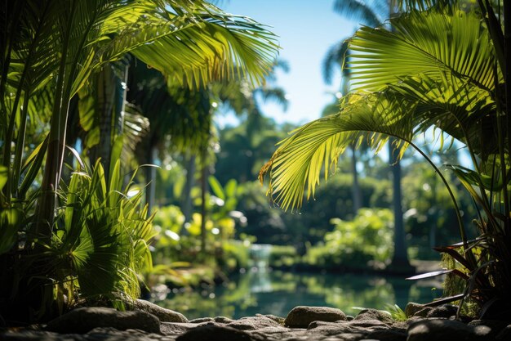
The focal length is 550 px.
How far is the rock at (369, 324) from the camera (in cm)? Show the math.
Edge pixels: (349, 324), (387, 324)
Actual size ≈ 27.8 cm
Size in pixels = 387 - 349 = 38 px
Depth = focal length · actual size / size in pixels = 550 · 27.8 / 38 = 402.4 cm
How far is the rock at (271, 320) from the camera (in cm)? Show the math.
Edge pixels: (255, 314), (284, 322)
Actual size ≈ 27.3 cm
Size in pixels = √((284 - 255)² + (322 - 314)²) = 30 px
Depth = focal length · actual size / size in pixels = 550 · 27.3 / 30 = 500.5 cm
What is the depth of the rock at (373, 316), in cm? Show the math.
Edge pixels: (354, 317), (393, 320)
Actual size ≈ 33.6 cm
Size in pixels = √((393 - 354)² + (320 - 317)²) = 39 px
Depth = focal length · actual size / size in pixels = 550 · 33.6 / 39 = 473.8 cm
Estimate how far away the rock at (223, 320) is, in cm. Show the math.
Edge pixels: (214, 319), (233, 320)
Actual size ≈ 16.5 cm
Size in pixels = √((233 - 214)² + (320 - 319)²) = 19 px
Depth = focal length · actual size / size in pixels = 550 · 16.5 / 19 = 477.6 cm
